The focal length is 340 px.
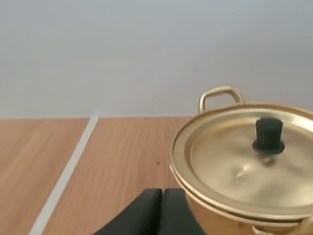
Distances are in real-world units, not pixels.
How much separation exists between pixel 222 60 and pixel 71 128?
235 millimetres

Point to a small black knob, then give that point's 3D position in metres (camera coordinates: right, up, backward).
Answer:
[267, 134], at (0.091, -0.014, -0.265)

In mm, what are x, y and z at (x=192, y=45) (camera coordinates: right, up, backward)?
(49, 98, -451)

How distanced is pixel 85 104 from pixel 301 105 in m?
0.322

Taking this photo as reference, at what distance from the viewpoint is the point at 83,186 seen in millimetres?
382

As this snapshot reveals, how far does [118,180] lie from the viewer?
1.265 ft

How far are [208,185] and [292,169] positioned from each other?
0.067m

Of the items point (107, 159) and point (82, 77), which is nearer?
point (107, 159)

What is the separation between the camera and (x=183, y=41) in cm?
44.9

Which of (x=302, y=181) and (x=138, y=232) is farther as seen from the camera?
(x=302, y=181)

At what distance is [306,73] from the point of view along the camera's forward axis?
0.451m

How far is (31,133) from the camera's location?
0.493m

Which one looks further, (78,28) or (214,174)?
(78,28)

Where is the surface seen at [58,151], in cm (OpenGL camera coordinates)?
(-12.4, -4.4, -44.7)

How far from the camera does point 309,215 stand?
0.203 m

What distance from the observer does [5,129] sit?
509 millimetres

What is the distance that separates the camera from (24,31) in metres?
0.467

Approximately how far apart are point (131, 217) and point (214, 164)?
0.613 ft
